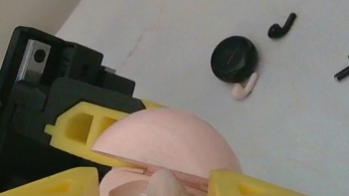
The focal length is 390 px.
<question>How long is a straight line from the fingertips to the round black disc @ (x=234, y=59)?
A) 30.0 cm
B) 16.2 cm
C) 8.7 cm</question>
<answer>A</answer>
